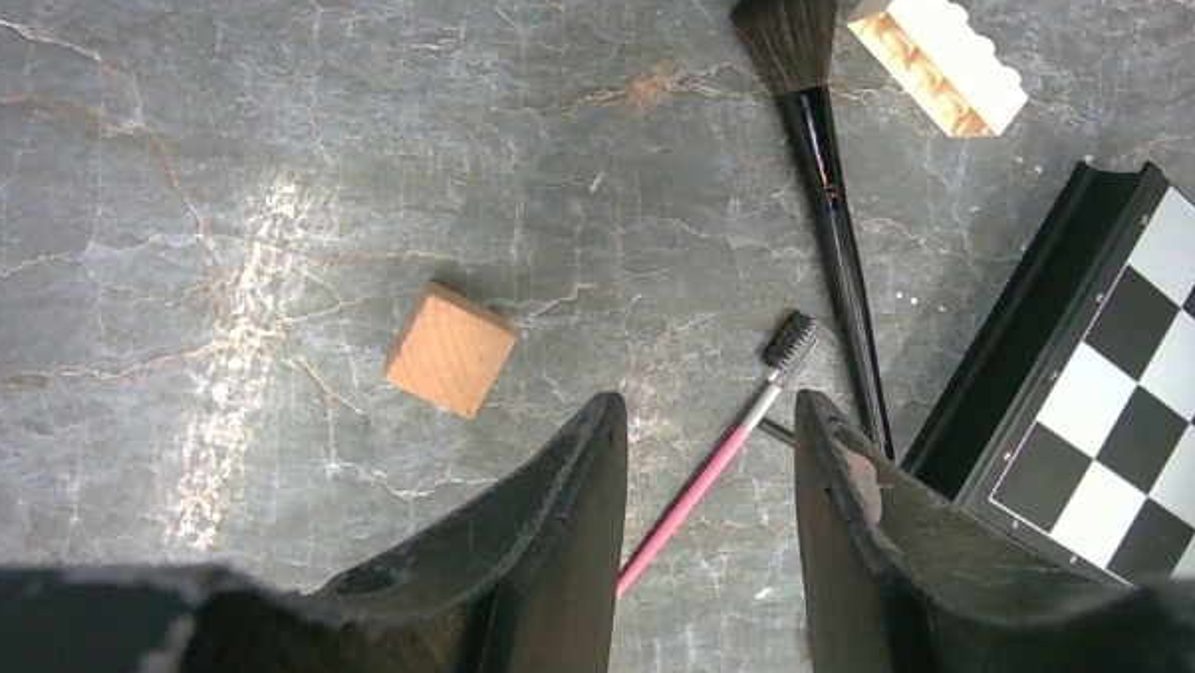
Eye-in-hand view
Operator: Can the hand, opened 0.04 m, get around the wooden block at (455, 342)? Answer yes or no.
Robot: yes
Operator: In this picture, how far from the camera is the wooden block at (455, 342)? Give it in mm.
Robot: 260 mm
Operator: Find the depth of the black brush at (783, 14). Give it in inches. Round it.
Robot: 11 in
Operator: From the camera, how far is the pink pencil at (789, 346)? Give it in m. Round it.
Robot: 0.33 m
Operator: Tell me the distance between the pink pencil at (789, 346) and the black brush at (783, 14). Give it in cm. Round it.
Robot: 12 cm
